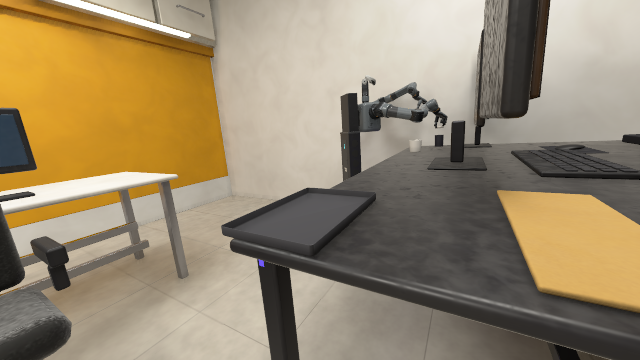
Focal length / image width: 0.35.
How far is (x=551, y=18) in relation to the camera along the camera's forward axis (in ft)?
5.99

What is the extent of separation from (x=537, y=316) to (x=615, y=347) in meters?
0.06

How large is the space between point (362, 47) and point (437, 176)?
2084 mm

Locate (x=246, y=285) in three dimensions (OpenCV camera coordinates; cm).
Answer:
(-50.2, 72.1, 165.0)

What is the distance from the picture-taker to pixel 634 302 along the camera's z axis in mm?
274

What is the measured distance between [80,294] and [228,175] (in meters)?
2.55

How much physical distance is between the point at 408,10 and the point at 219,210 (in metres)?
3.21

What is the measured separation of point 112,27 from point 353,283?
3.69 m

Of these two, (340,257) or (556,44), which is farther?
(556,44)

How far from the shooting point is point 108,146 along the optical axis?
8.815ft

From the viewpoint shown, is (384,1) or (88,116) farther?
(88,116)

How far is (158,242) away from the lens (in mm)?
2461

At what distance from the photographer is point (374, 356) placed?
107.5 centimetres

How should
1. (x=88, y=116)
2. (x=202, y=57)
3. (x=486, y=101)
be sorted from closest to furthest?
(x=486, y=101) → (x=88, y=116) → (x=202, y=57)

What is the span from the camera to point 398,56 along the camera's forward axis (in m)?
2.41

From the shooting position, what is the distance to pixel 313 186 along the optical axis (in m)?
3.27

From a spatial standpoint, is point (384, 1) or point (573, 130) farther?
point (384, 1)

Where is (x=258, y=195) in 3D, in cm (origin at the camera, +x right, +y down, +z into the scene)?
(-98.1, 24.7, 385.1)

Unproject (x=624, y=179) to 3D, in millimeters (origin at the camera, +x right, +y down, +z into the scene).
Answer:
(977, -2, 775)

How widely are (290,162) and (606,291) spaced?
10.512 ft

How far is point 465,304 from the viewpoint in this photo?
0.32 meters

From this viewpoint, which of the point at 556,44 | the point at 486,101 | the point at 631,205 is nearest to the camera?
the point at 631,205

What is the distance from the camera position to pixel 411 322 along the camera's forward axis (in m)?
1.24
